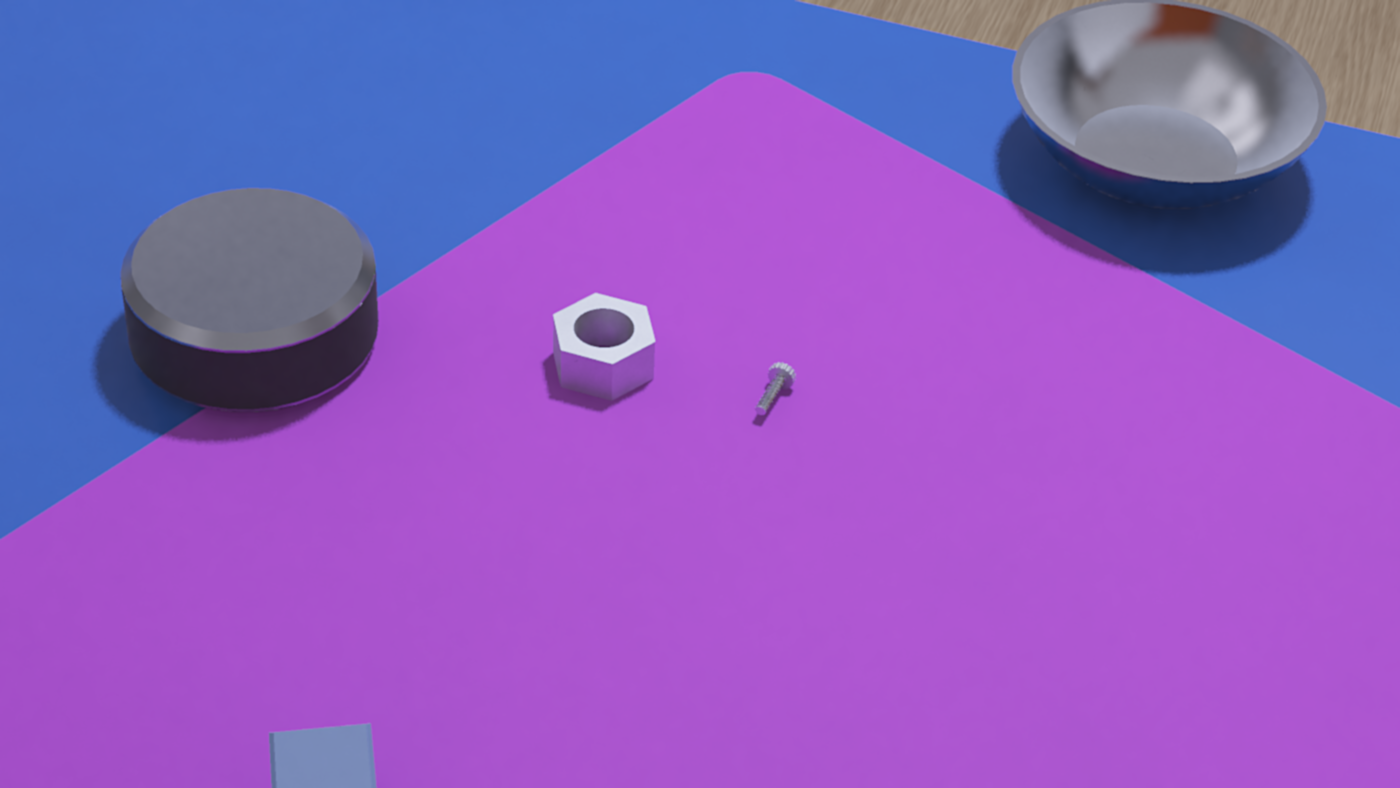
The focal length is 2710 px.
Checking: how far is the spot at pixel [1026, 14] from my camera right now? 242.2 cm
Range to the can @ [250, 299]? 89.5 cm
Need depth of the spot at pixel [274, 327] from the camera. 88.5 cm
How far off is the bowl @ [1167, 101] from whoever took this picture? 105.0 cm
the camera and the spot at pixel [1168, 99] less than 70 cm apart? No
What's the range from the camera to the bolt @ [778, 382]? 91.8 cm
The nut @ [603, 330] — depth? 93.3 cm
